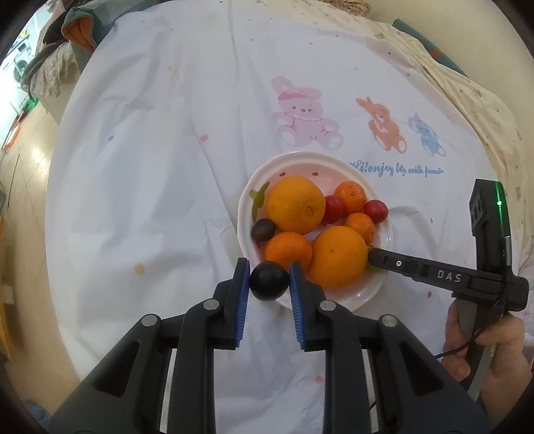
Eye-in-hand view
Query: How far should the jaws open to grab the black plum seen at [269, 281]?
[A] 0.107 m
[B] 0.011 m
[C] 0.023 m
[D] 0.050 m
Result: C
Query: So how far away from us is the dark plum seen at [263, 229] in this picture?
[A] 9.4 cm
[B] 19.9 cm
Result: B
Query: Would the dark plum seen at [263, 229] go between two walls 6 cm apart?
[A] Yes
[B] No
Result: A
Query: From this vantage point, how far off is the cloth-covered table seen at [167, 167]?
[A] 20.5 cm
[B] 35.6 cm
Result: A
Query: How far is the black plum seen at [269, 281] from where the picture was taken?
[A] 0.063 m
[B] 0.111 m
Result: B
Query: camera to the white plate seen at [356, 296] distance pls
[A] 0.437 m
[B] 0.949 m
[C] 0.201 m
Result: C
